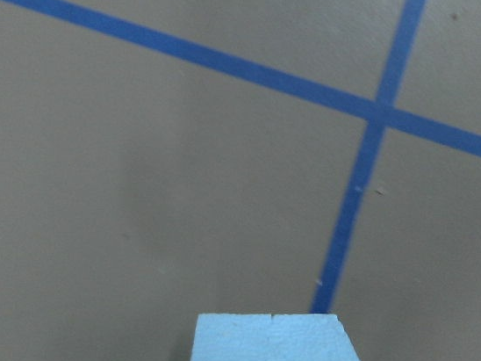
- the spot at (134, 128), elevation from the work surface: 0.0 in
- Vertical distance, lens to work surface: 8.1 in
